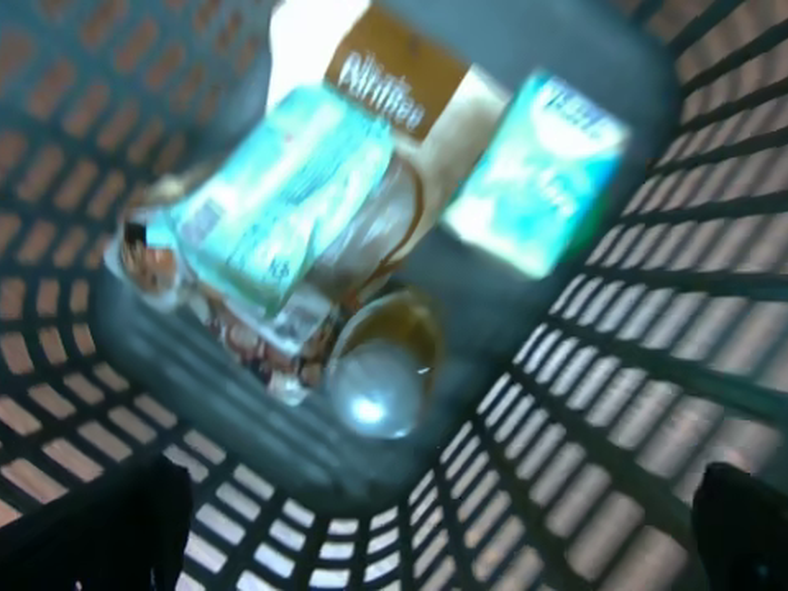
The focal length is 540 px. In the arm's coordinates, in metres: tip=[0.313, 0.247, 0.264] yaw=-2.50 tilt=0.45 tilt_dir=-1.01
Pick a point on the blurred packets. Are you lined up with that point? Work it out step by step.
Blurred packets: pixel (279, 206)
Spot straight below the gripper: (423, 395)
Gap right in the picture ≈ -0.071 m
Gap up in the picture ≈ 0.078 m
Picture right, in the arm's axes = (cos(yaw), sin(yaw)) = (cos(-2.50), sin(-2.50)) = (-0.801, -0.598)
Picture up, in the arm's axes = (-sin(yaw), cos(yaw)) = (0.598, -0.801)
Move = gap right × picture right + gap up × picture up = -0.071 × (-0.801, -0.598) + 0.078 × (0.598, -0.801) = (0.104, -0.020) m
Target = tip + move = (0.313, 0.247) + (0.104, -0.020) = (0.417, 0.227) m
Distance to move = √(0.104² + (-0.020)²) = 0.106 m
Lined up (within 0.02 m)? 0.106 ≥ 0.02, so no
